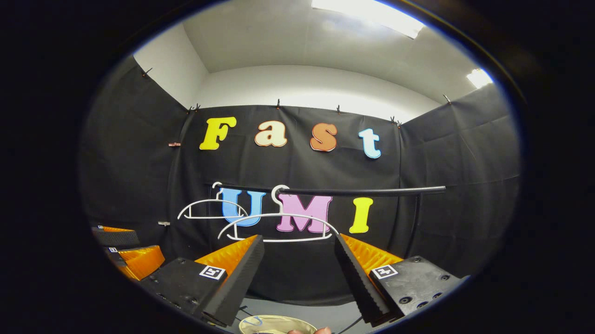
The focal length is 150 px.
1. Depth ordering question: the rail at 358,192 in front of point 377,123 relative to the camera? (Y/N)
Y
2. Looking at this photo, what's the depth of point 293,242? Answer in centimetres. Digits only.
86.1
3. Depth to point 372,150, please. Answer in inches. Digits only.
41.3
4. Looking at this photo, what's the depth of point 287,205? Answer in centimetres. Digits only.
91.2
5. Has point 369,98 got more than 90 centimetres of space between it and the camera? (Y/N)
Y
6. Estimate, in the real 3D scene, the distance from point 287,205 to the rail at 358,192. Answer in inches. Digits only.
26.2
